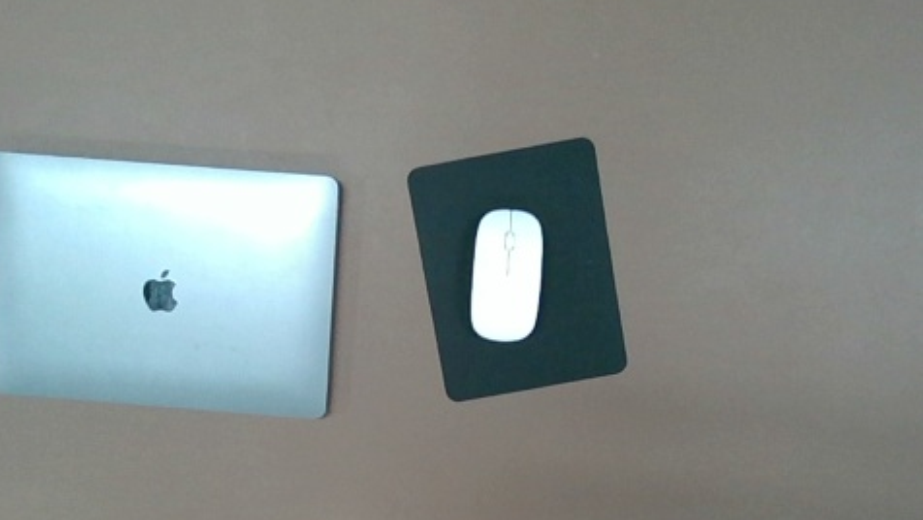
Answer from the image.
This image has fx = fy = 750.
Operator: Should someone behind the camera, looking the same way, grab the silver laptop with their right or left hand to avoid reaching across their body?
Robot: left
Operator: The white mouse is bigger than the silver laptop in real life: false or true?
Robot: false
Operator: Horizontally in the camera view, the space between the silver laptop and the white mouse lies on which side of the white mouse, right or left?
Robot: left
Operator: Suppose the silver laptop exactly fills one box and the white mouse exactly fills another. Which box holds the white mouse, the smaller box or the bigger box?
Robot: the smaller box
